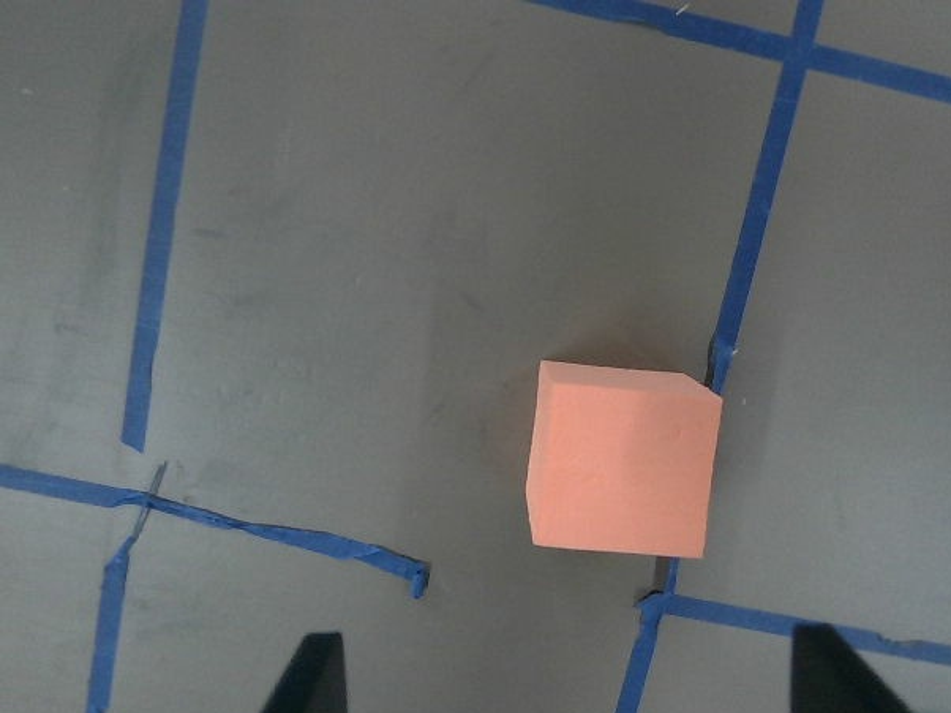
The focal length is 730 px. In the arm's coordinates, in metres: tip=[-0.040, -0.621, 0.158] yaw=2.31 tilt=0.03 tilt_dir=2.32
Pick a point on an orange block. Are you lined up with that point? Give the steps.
Orange block: at (620, 475)
Where the gripper would land: (534, 509)
Gap right in the image ≈ 0.030 m
Gap up in the image ≈ 0.012 m
Image right, in the arm's axes = (cos(yaw), sin(yaw)) = (cos(2.31), sin(2.31)) = (-0.674, 0.739)
Image up, in the arm's axes = (-sin(yaw), cos(yaw)) = (-0.739, -0.674)
Move = gap right * image right + gap up * image up = 0.030 * (-0.674, 0.739) + 0.012 * (-0.739, -0.674) = (-0.029, 0.014) m
Target = tip + move = (-0.040, -0.621) + (-0.029, 0.014) = (-0.069, -0.607) m
Length of the move = sqrt((-0.029)^2 + 0.014^2) = 0.032 m
Lined up (within 0.02 m)? 0.032 >= 0.02, so no
